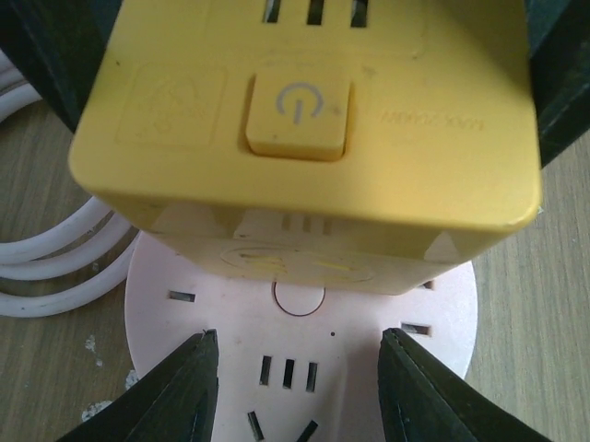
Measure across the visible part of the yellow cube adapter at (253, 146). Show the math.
True size ≈ 5.9 cm
Endpoints: (72, 146), (536, 146)
Apparent size = 536 - 72 = 464 px
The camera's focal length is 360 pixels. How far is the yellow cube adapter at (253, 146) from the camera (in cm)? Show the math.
Depth = focal length × true size / apparent size = 360 × 5.9 / 464 = 4.6 cm
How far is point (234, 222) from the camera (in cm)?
5.1
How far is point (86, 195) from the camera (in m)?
0.14
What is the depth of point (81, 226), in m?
0.12
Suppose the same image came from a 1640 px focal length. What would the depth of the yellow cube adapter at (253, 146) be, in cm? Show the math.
Depth = focal length × true size / apparent size = 1640 × 5.9 / 464 = 20.9 cm
